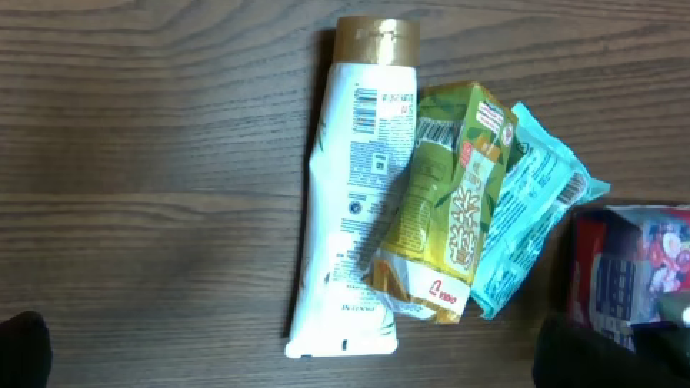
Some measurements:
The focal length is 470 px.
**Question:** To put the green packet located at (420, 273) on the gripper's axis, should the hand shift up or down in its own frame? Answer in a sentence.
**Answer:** In the gripper frame, pointing straight at the green packet located at (420, 273) requires the gripper to move down.

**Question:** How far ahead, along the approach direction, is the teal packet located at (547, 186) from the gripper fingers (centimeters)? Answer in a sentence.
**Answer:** In the gripper's forward direction, the gap from the tips to the teal packet located at (547, 186) measures 19.0cm.

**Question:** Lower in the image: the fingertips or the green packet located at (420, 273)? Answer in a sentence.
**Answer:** In the image, the fingertips appear lower than the green packet located at (420, 273).

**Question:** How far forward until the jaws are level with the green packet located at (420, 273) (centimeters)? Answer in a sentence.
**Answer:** Along the tool axis, the green packet located at (420, 273) sits beyond the tool tip by 12.3cm.

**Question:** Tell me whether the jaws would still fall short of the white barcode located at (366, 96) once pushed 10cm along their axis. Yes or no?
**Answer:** Yes

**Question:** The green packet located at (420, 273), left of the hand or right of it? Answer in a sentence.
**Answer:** Relative to the end effector, the green packet located at (420, 273) falls on the right.

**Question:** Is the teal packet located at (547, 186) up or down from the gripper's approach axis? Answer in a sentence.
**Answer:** In the tool frame, pointing straight at the teal packet located at (547, 186) requires the gripper to move down.

